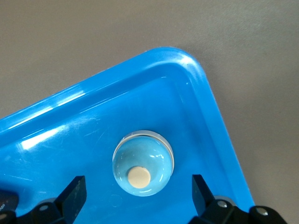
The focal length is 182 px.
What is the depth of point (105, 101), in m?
0.192
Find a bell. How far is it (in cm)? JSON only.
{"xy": [143, 169], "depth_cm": 15.7}
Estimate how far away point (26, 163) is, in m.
0.211
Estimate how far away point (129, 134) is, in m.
0.192
